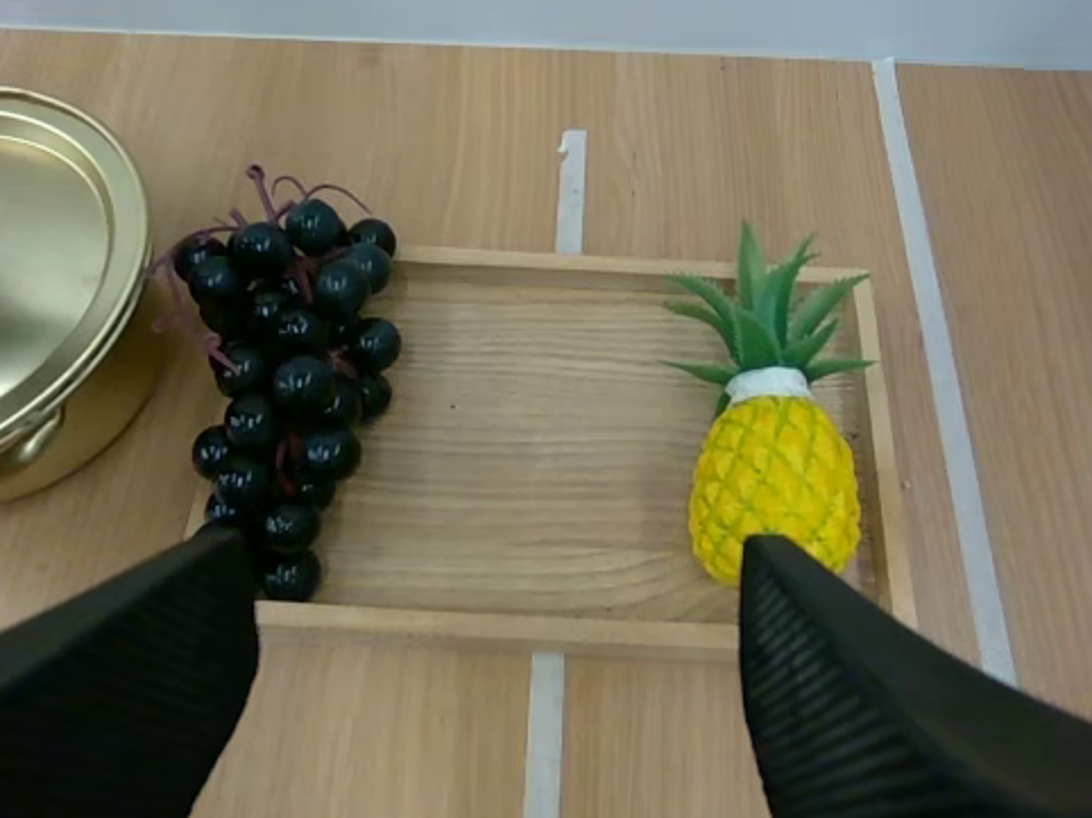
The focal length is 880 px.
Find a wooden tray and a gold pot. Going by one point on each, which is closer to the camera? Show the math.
Wooden tray: pixel (510, 510), depth ≈ 34.0 cm
Gold pot: pixel (7, 379), depth ≈ 29.1 cm
Compare the depths: 29.1 < 34.0
Closer: gold pot
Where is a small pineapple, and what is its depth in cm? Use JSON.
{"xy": [773, 472], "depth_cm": 28.8}
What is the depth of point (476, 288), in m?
0.388
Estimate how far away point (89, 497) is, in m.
0.346
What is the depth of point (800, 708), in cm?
9.1
